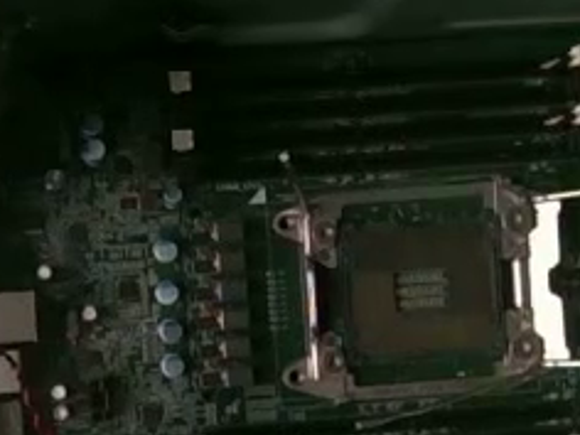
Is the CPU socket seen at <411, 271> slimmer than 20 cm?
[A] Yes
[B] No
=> [A] Yes
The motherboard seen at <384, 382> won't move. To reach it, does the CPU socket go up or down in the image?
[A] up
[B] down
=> [B] down
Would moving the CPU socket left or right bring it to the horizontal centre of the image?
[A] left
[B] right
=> [A] left
